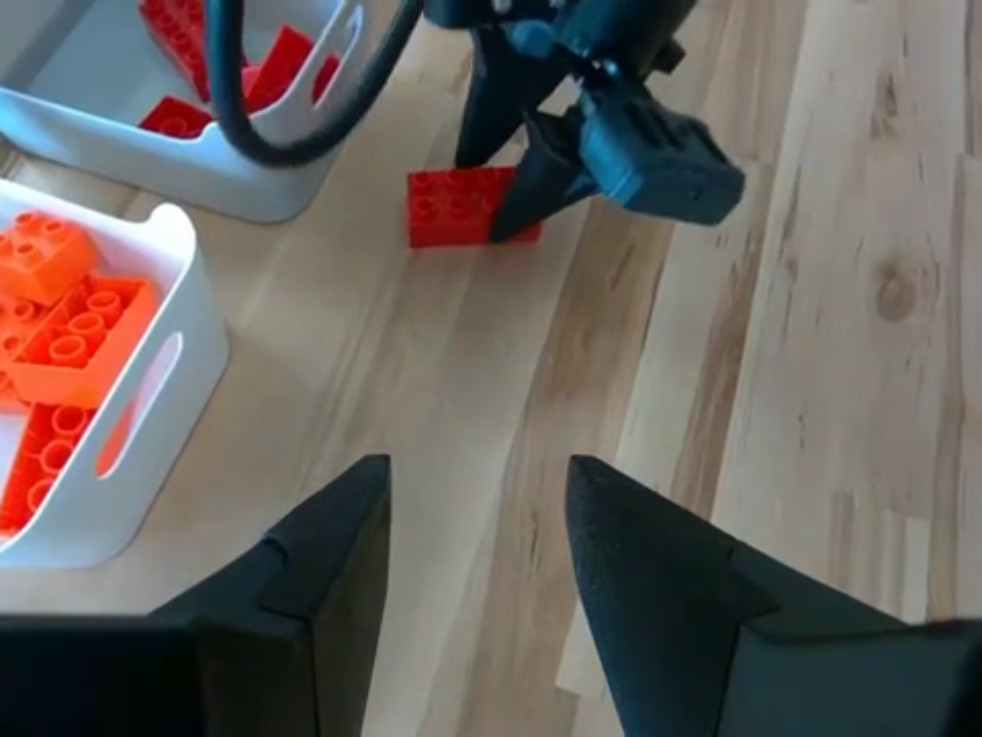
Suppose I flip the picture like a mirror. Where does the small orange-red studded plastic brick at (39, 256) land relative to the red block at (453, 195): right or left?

right

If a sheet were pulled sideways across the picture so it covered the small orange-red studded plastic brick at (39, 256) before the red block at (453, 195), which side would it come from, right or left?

left

